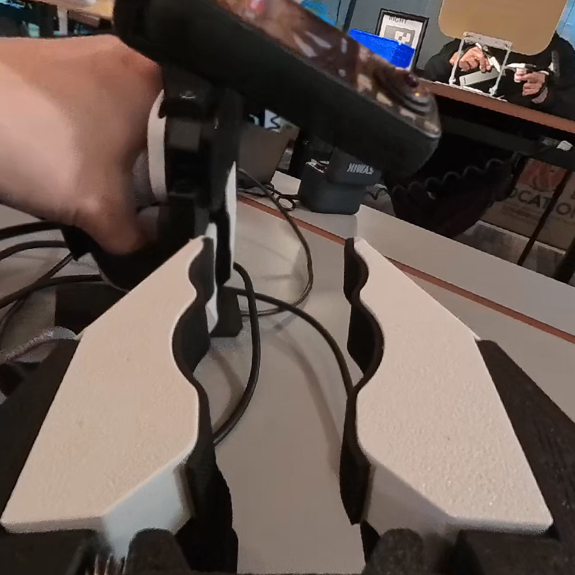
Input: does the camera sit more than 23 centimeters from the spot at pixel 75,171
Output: No
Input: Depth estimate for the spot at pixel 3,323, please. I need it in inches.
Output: 10.1
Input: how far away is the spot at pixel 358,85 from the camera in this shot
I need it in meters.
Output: 0.163
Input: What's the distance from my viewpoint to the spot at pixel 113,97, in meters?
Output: 0.179
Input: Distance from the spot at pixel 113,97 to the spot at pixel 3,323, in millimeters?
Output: 148
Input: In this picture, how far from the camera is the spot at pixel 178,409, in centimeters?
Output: 7.9
